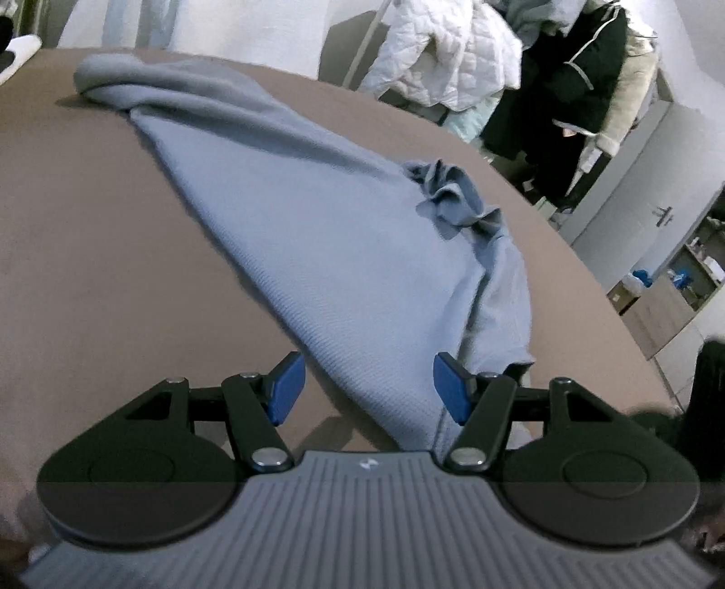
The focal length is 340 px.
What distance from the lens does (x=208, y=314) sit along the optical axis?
7.52 inches

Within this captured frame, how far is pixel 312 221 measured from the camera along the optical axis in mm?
273

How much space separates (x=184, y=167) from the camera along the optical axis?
0.827ft

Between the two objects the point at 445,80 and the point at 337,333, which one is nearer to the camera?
the point at 337,333

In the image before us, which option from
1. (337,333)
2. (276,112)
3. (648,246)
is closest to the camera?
(337,333)

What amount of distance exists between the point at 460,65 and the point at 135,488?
138.4cm

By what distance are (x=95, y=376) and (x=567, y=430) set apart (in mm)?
201

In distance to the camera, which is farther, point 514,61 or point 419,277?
point 514,61

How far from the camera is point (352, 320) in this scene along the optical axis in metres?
0.218

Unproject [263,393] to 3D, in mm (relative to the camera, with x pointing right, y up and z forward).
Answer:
(-33, -31, 101)

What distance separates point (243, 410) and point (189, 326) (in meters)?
0.121

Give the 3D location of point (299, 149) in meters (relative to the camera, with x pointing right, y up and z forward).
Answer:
(-0.072, 0.157, 0.333)

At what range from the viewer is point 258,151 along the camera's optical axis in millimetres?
315

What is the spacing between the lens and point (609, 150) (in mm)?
1316

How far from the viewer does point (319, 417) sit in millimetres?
177

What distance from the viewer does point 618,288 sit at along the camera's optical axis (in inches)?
96.06

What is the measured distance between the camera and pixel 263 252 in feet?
0.751

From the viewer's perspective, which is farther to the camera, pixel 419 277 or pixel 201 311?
pixel 419 277

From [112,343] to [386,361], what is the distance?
16.5cm

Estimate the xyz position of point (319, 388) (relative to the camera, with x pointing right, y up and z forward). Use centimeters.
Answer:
(-2.8, -5.3, 18.9)

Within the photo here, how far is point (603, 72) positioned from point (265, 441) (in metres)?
1.769

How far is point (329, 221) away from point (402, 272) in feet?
0.248

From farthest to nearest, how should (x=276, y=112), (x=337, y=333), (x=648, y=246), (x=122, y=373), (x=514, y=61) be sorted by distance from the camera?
(x=648, y=246), (x=514, y=61), (x=276, y=112), (x=337, y=333), (x=122, y=373)
